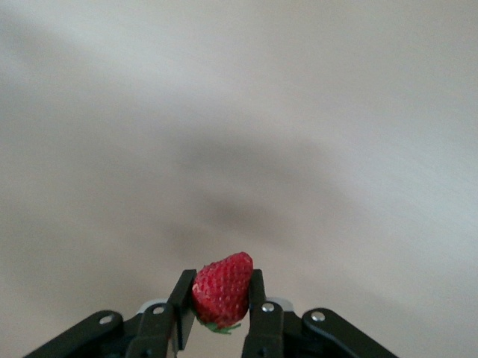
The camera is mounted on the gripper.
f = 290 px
The red strawberry @ (221, 283) less wide than 0.04 metres? True or false?
Answer:
True.
